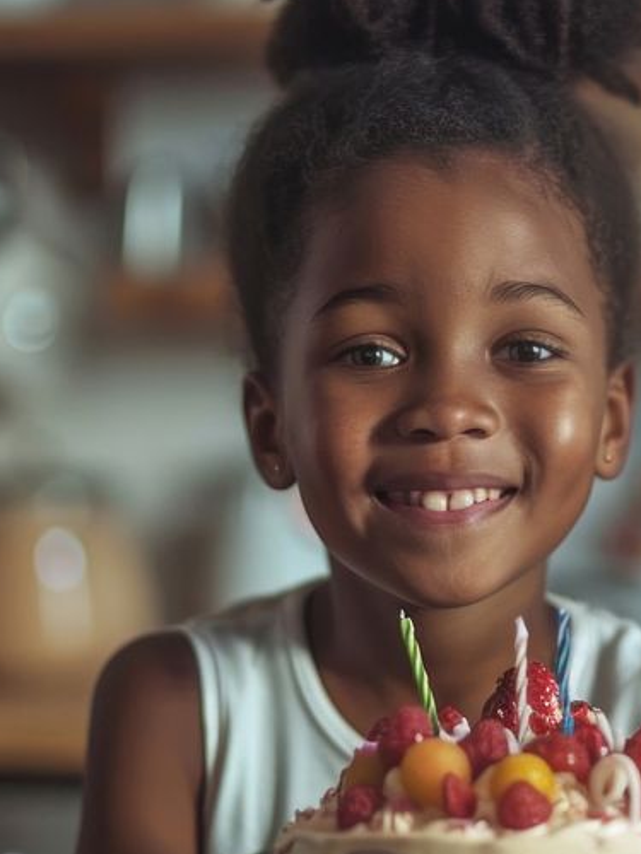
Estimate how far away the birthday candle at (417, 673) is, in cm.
105.8
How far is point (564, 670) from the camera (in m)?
1.253
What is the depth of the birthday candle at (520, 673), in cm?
104.0
